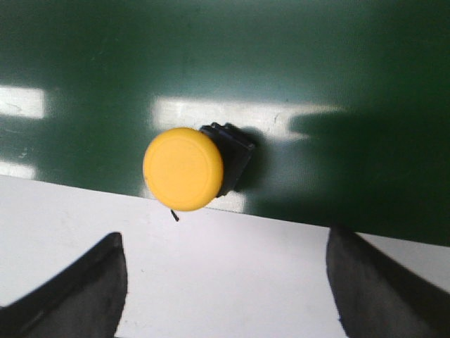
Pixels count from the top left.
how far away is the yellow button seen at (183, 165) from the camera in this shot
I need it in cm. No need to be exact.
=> 15 cm
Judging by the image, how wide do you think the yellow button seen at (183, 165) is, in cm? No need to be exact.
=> 4 cm
